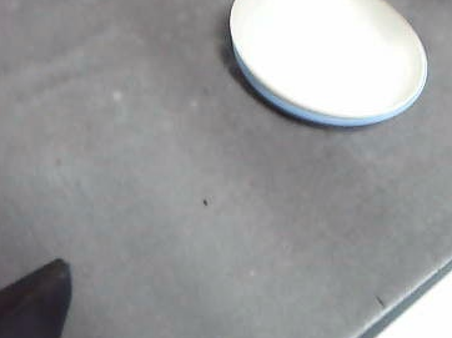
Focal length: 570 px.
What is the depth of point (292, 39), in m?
0.580
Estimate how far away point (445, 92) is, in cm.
59.3
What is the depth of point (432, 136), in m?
0.551
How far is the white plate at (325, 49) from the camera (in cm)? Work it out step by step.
Actual size ~ 19.8 cm
Opposite edges: (231, 28), (426, 71)
Size in the image = sqrt((426 - 231)**2 + (71 - 28)**2) = 200 px
Distance = focal length * actual size / size in the image = 570 * 19.8 / 200 = 56.4 cm
